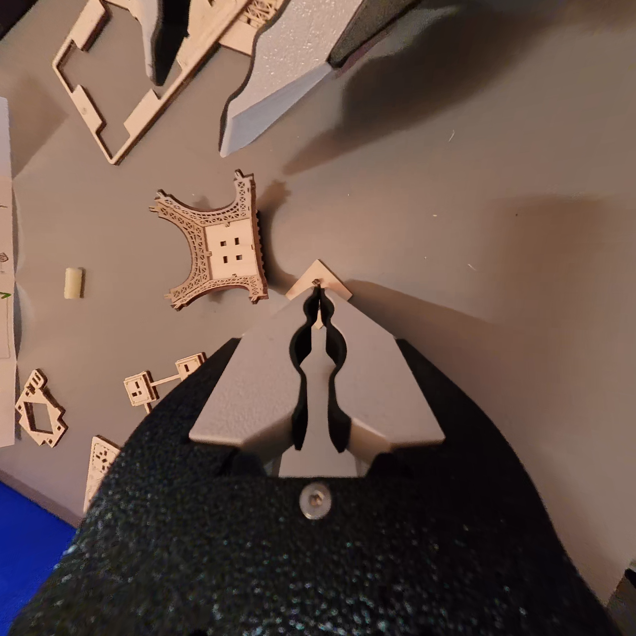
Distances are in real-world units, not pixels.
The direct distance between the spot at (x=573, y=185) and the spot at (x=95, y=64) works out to 0.32 m.
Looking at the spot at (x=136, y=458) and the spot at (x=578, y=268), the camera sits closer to the spot at (x=136, y=458).
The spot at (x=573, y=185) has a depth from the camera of 0.13 m.
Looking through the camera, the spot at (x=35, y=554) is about 0.24 m away.
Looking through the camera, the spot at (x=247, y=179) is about 0.15 m away.
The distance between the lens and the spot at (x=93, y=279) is 0.22 m.
